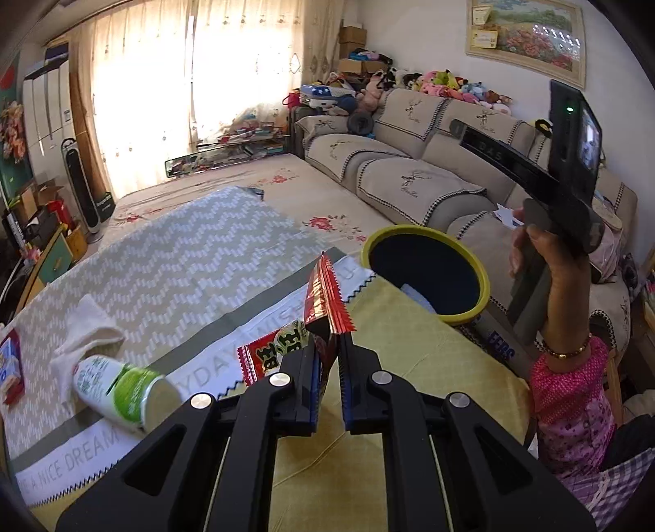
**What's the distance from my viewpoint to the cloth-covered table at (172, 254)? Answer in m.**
The camera is 0.315m from the cloth-covered table at (172, 254).

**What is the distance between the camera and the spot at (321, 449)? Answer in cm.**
About 15.9cm from the camera.

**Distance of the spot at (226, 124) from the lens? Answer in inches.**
About 86.6in.

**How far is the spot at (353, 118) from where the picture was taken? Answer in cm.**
Depth: 194.0cm.

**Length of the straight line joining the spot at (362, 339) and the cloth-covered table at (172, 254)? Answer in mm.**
Straight line: 281mm.

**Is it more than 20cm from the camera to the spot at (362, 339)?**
yes

